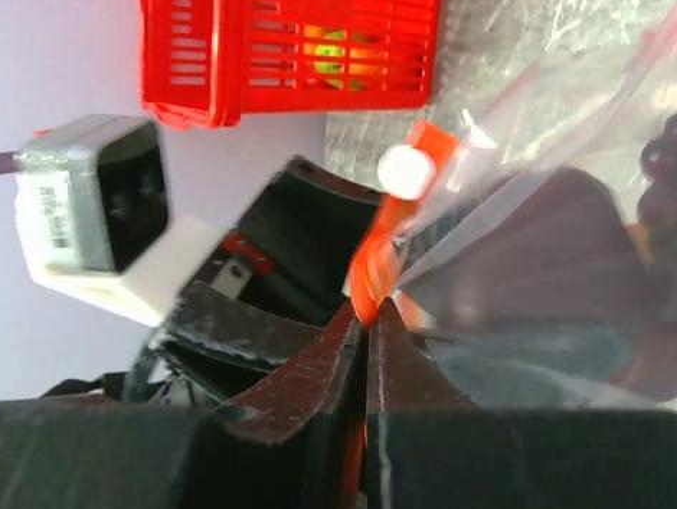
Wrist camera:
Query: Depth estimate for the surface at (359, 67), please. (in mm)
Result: That's 542mm.
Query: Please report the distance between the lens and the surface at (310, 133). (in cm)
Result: About 83.3cm from the camera.
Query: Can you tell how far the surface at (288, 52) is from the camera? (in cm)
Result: I'd estimate 49.1cm.
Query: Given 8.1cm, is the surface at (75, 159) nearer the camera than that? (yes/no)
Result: No.
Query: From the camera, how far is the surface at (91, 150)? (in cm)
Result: The camera is 17.2cm from the surface at (91, 150).
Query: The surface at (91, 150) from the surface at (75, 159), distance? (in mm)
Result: approx 5mm
